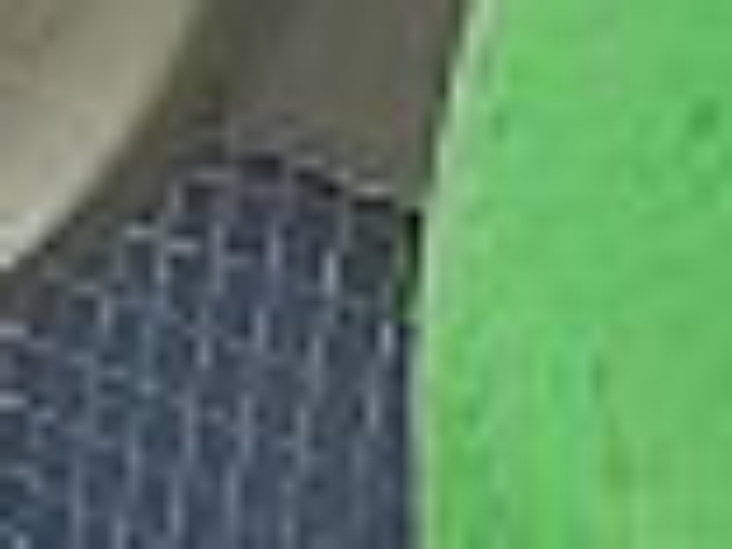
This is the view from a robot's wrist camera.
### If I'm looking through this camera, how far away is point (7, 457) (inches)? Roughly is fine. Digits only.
40

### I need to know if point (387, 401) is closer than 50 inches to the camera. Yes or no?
Yes.

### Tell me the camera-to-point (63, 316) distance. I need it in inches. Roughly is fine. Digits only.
38

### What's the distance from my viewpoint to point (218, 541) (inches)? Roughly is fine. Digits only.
34

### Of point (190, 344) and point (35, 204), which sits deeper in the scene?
point (190, 344)

